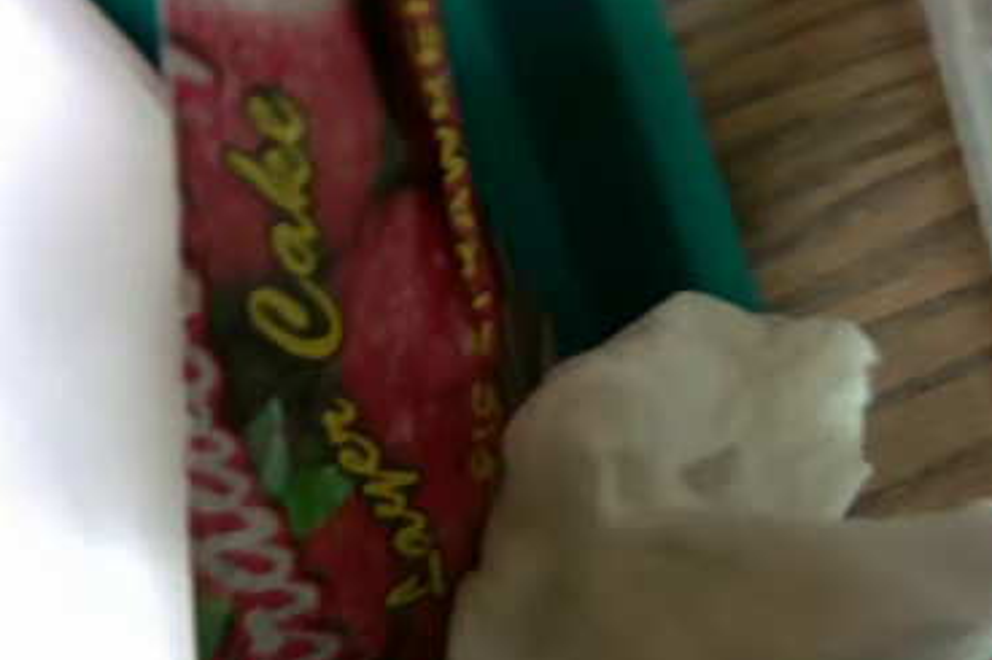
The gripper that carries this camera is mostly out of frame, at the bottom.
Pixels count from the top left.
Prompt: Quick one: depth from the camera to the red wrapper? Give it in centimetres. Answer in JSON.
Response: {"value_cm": 6.5}

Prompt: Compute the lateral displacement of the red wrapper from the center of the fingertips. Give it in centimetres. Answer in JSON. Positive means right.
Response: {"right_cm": -1.5}

